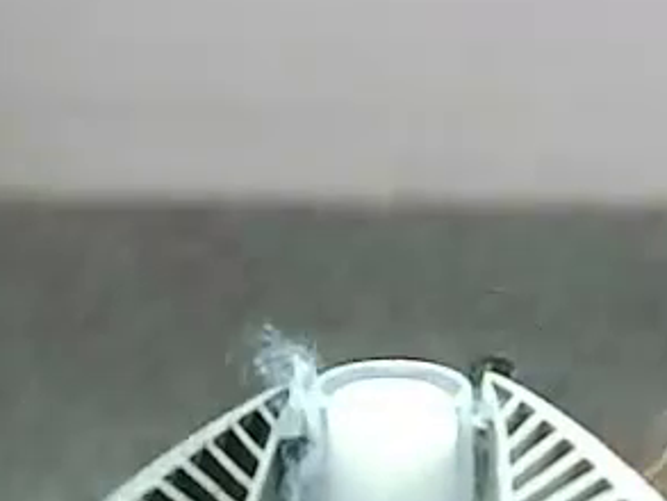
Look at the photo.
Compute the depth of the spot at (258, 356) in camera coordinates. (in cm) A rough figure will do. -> 44
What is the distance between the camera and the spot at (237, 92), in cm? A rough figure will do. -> 46
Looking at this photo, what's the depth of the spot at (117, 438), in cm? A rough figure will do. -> 41
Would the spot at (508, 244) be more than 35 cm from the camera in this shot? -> yes
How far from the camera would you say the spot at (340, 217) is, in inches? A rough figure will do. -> 19
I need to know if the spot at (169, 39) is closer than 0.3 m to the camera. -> no
